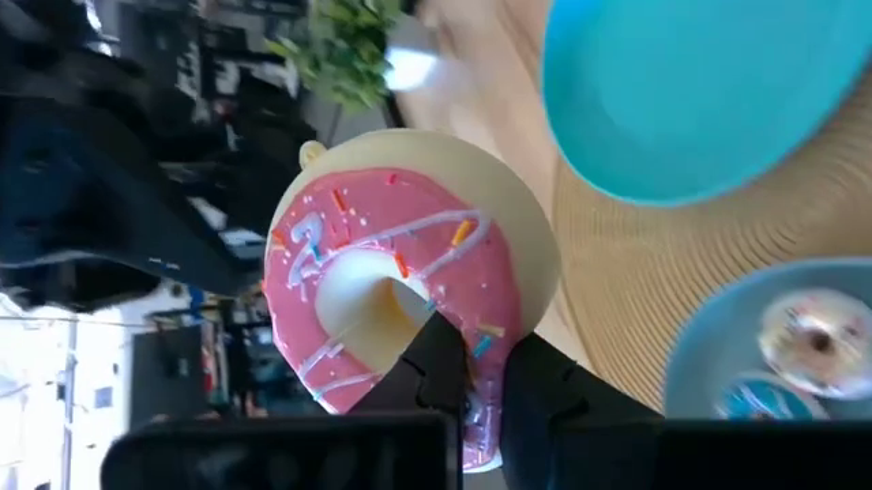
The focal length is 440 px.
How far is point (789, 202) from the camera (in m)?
0.225
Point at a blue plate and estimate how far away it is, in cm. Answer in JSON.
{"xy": [695, 83], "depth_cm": 26.0}
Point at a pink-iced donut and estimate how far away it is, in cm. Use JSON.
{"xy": [406, 211], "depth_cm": 8.7}
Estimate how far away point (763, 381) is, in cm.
22.4
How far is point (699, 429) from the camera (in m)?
0.036
